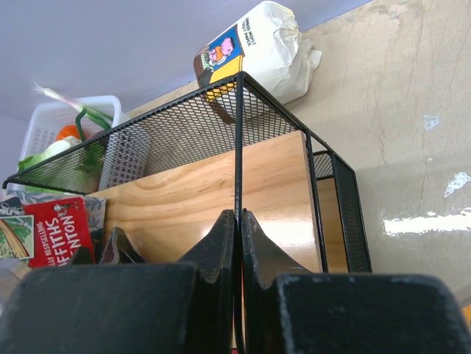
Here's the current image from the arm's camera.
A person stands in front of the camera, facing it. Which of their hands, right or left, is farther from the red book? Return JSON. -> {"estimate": "left"}
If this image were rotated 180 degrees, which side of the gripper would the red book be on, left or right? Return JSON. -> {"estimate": "right"}
